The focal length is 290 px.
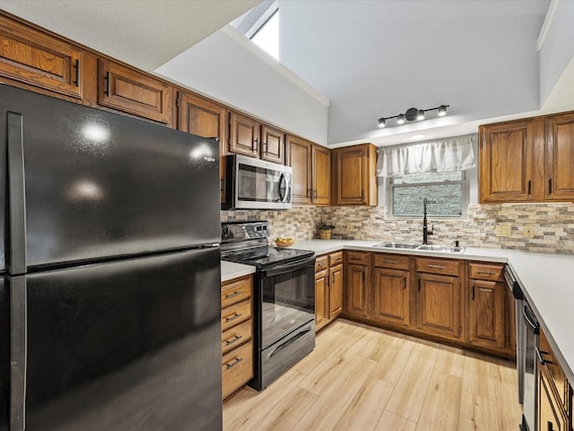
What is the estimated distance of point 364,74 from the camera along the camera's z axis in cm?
341

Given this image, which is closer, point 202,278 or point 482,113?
point 202,278

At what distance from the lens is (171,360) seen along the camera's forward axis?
1269 millimetres

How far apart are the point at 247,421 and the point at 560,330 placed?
5.37ft

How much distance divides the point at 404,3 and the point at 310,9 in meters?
1.28

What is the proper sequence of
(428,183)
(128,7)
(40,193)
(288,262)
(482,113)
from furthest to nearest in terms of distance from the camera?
1. (428,183)
2. (482,113)
3. (288,262)
4. (128,7)
5. (40,193)

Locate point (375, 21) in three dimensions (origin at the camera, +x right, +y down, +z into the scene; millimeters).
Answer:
(989, -2168, 3341)

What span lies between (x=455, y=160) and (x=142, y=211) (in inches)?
126

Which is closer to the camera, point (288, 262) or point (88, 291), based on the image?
point (88, 291)

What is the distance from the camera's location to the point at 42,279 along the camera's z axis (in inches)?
35.3

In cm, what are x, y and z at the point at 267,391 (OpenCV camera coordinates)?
(-14, 125, 209)

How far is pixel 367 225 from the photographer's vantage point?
382 cm

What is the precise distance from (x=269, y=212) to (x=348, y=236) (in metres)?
1.28

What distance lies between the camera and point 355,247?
10.6ft

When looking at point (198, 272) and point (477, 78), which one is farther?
point (477, 78)

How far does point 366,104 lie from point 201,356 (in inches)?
120

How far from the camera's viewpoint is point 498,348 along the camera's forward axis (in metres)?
2.57

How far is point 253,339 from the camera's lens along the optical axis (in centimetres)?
206

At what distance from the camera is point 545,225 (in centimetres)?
280

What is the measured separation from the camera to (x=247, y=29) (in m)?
4.74

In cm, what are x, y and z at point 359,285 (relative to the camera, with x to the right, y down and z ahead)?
(79, 76, 326)

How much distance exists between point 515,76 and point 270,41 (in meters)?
3.36

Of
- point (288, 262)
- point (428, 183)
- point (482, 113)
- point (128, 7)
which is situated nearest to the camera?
point (128, 7)
